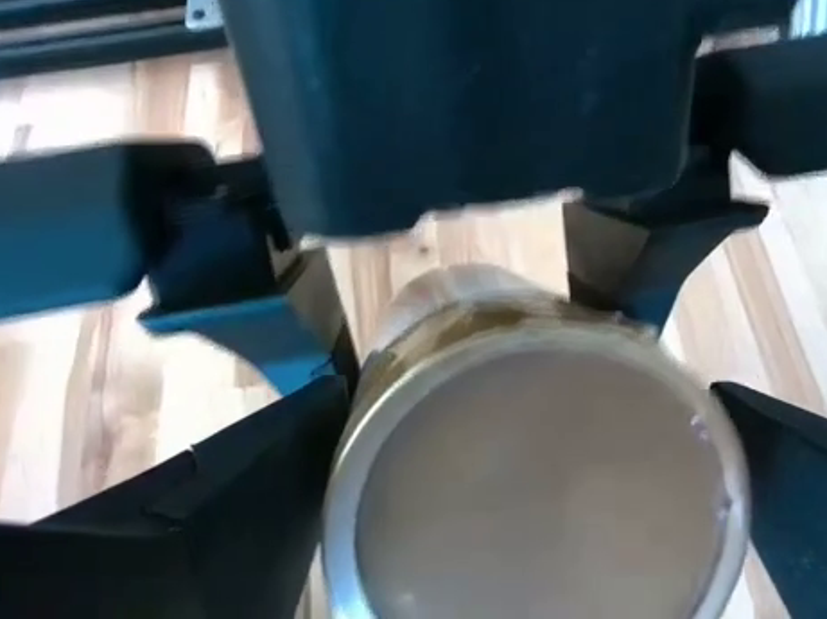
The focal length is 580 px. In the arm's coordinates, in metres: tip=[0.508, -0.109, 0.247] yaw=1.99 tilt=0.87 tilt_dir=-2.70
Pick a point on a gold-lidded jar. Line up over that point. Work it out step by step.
Gold-lidded jar: at (537, 487)
Spot straight below the gripper: (530, 402)
Offset right in the picture ≈ -0.001 m
Offset up in the picture ≈ -0.019 m
Picture right, in the arm's axes = (cos(yaw), sin(yaw)) = (cos(1.99), sin(1.99)) = (-0.407, 0.913)
Picture up, in the arm's axes = (-sin(yaw), cos(yaw)) = (-0.913, -0.407)
Move = offset right · picture right + offset up · picture up = -0.001 · (-0.407, 0.913) + (-0.019) · (-0.913, -0.407) = (0.018, 0.007) m
Target = tip + move = (0.508, -0.109) + (0.018, 0.007) = (0.526, -0.102) m
Length of the move = √(0.018² + 0.007²) = 0.019 m
Lined up before the move (within 0.02 m)? 0.019 < 0.02, so yes
